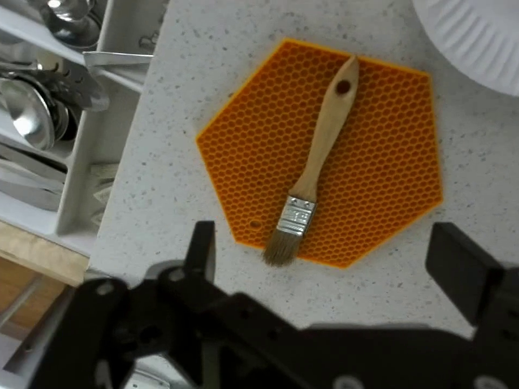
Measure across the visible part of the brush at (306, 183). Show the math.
True size ≈ 17.0 cm
Edges: (275, 266), (356, 58)
Size in the image = sqrt((356 - 275)^2 + (266 - 58)^2) = 223 px
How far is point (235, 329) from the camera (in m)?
0.086
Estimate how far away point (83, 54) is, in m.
0.395
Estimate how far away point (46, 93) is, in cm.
42.5
